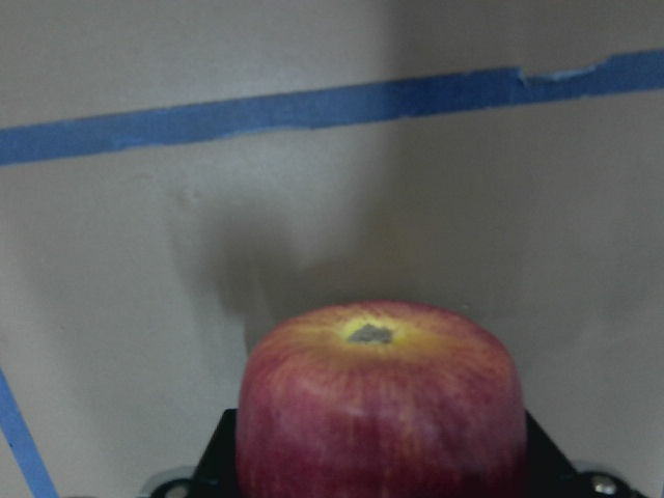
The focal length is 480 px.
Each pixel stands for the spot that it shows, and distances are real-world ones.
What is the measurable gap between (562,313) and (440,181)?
0.201ft

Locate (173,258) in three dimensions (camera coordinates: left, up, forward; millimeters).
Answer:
(50, -2, 148)

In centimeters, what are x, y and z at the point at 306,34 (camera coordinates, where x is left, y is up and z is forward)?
(0.7, 5.6, 12.4)

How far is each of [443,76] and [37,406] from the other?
17.4 centimetres

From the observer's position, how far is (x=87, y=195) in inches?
5.54

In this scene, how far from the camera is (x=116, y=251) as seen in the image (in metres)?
0.147

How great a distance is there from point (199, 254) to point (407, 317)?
6.6cm

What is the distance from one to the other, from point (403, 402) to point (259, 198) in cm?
6.9

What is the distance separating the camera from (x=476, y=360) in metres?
0.126

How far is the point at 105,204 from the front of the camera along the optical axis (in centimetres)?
14.2

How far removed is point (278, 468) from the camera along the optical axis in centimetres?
11.2

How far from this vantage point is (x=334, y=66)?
12.7 centimetres

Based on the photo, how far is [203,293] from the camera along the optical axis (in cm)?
15.3

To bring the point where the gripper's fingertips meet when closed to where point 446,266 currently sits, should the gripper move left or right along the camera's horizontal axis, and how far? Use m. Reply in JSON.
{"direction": "right", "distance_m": 0.022}

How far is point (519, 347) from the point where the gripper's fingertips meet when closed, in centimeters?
5.5

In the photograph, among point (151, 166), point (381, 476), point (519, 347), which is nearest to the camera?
point (381, 476)

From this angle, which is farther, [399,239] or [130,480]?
[130,480]

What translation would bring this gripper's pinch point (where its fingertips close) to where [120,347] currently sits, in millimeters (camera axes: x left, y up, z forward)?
(84, 25, 1)

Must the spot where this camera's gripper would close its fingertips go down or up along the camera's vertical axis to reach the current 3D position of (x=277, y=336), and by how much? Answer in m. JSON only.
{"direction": "up", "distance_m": 0.033}

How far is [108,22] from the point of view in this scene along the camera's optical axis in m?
0.123

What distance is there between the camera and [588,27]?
12.3cm

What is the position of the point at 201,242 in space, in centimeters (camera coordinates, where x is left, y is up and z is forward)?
(4.0, 0.3, 14.6)

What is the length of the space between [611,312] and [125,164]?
0.513ft

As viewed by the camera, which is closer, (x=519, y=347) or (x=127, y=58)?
(x=127, y=58)

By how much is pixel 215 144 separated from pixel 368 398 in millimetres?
80

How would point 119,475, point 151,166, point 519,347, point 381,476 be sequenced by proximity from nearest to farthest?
point 381,476 → point 151,166 → point 519,347 → point 119,475

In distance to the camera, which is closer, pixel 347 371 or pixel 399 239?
pixel 347 371
